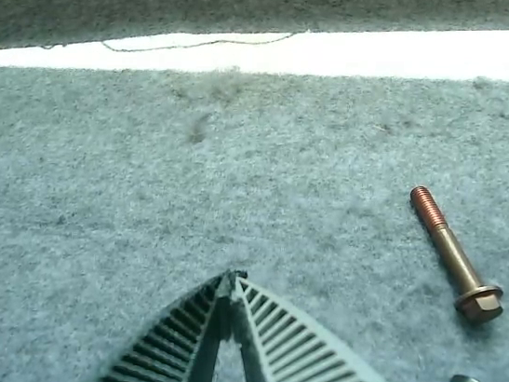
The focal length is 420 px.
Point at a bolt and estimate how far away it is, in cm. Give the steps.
Location: (451, 255)
Opposite edges: (415, 211), (493, 318)
Size in the image = √((493 - 415)² + (318 - 211)²) = 132 px
Real size ≈ 6.7 cm
Depth = focal length · real size / size in the image = 420 · 6.7 / 132 = 21.3 cm
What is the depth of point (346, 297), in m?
0.201
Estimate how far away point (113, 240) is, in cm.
23.0
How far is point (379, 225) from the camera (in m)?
0.223
